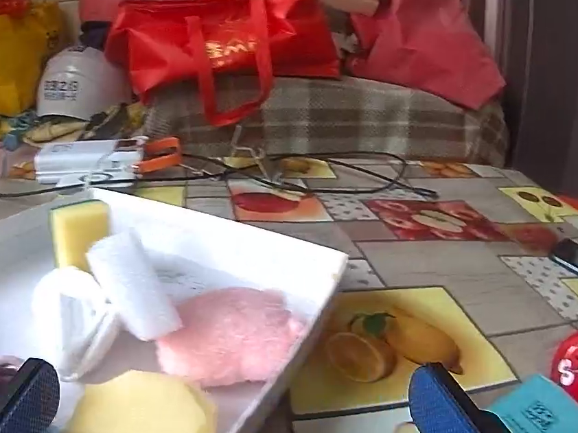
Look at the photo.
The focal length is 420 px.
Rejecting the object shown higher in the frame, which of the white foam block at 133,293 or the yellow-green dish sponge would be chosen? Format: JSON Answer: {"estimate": "the white foam block"}
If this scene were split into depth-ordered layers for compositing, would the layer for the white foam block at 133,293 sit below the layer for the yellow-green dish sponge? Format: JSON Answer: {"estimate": "no"}
